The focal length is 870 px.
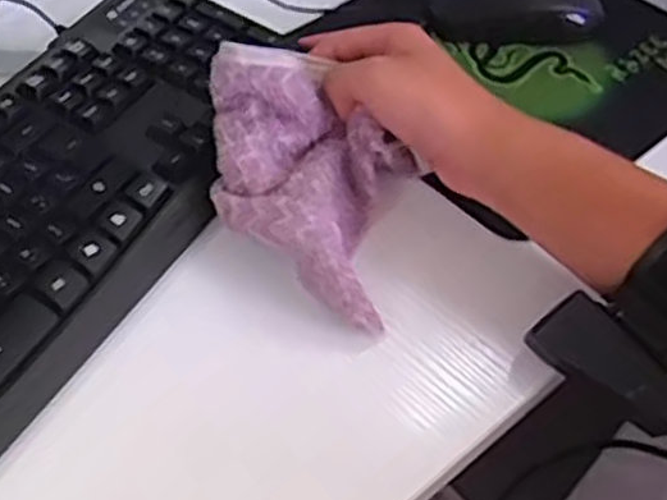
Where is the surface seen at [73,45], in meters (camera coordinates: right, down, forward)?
(-0.156, -0.124, 0.501)

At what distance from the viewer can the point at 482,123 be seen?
44.2 centimetres

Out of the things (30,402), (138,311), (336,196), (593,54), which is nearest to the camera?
(30,402)

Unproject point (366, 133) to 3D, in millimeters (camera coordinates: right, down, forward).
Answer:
(16, -62, 467)

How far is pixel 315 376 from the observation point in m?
0.434

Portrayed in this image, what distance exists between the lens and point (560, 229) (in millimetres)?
442

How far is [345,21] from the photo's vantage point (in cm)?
58.7

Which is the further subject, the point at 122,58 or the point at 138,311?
the point at 122,58

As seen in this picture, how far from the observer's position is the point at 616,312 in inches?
16.63

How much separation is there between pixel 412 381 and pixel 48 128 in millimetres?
232

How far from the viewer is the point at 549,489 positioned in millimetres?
1097

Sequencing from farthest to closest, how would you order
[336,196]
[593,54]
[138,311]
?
[593,54], [336,196], [138,311]

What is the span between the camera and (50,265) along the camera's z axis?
0.405 metres

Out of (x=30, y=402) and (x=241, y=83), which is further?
(x=241, y=83)

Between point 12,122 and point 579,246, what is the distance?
0.973ft

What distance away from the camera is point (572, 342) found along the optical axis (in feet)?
1.399

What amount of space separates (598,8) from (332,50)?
0.202m

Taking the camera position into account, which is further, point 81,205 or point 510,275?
point 510,275

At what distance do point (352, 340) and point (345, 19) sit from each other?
0.248 metres

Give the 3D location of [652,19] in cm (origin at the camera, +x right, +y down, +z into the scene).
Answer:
(21.1, -15.8, 63.3)

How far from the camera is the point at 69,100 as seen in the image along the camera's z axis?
47.2 cm

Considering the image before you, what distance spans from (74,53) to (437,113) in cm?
21.5

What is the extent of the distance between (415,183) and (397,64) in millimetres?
80
